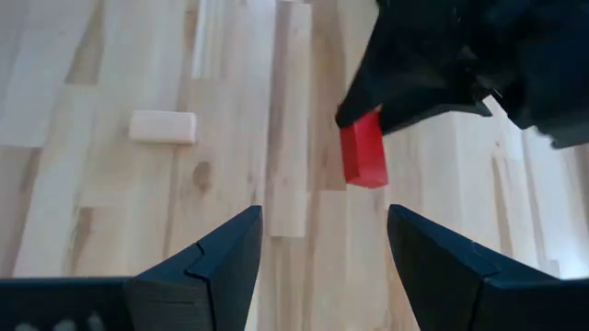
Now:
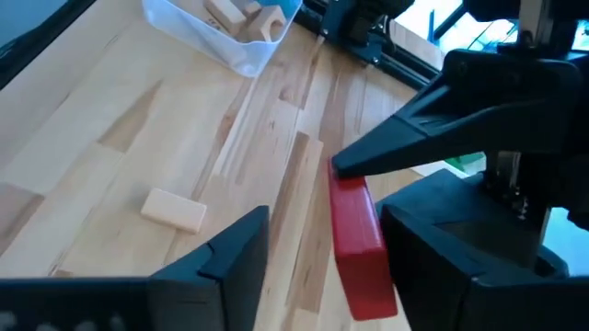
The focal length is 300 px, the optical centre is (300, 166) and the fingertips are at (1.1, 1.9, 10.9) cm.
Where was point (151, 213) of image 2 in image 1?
[141, 138]
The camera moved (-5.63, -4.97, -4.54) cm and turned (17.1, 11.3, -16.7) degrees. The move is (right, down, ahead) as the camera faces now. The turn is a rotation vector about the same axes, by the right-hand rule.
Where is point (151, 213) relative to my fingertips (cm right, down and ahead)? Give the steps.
Same point in image 1: (141, 138)
Lens distortion: small
With the camera's turn undone = (141, 138) rotated by (-17.1, -11.3, 16.7) degrees = (61, 169)
Shift in x = 61 - 151 = -90 px
Pixels from centre = 61 - 300 = -239 px
Depth = (focal length · move right - pixels from centre · move ahead) / shift = (300 · (-5.63) - (-239) · (-4.54)) / (-90) = (-1689 - 1085.06) / (-90) = -2774.06 / (-90) = 30.8 cm
Right of the camera ≈ -15.5 cm
Down from the camera ≈ 5.0 cm
Offset = (right, down, depth) - fingertips = (-15.5, 5.0, 30.8) - (1.1, 1.9, 10.9) = (-16.6, 3.1, 19.9) cm
Between the fingers? no
